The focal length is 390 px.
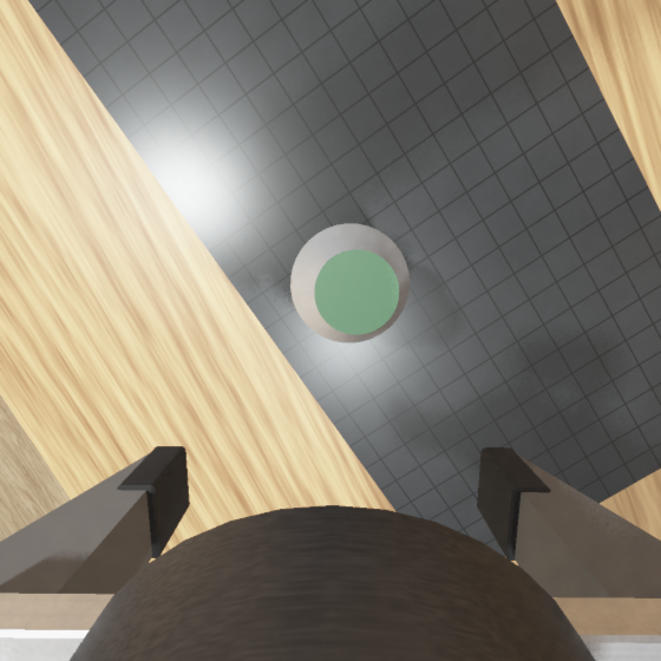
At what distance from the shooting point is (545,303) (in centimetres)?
27.4

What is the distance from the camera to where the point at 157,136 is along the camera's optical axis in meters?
0.252

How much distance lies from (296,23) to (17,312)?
0.874 feet

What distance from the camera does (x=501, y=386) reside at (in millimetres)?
285

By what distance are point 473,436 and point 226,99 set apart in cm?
28.7

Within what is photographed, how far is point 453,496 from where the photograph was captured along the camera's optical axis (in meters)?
0.301

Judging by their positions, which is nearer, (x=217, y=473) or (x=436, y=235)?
(x=436, y=235)

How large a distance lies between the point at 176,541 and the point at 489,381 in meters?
0.269

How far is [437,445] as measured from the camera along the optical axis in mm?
293

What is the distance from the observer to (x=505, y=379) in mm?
284

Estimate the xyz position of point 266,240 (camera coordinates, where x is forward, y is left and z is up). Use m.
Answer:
(0.264, 0.043, 0.061)

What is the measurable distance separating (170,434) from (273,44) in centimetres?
27.2

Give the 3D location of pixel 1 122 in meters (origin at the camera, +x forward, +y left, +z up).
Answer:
(0.250, 0.210, 0.133)

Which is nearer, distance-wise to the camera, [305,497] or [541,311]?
[541,311]

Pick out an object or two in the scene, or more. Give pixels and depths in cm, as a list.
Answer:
- bottle (349, 283): 13.7 cm

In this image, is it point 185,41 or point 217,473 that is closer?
point 185,41

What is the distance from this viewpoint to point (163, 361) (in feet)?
0.918

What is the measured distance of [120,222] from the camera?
0.859ft
